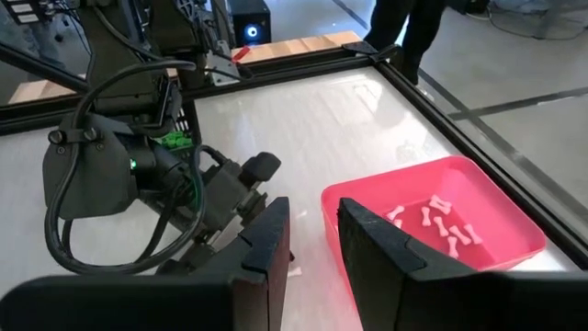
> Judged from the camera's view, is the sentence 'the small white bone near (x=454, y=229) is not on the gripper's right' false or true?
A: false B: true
A
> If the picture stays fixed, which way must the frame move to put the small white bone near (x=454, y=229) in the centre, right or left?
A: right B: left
A
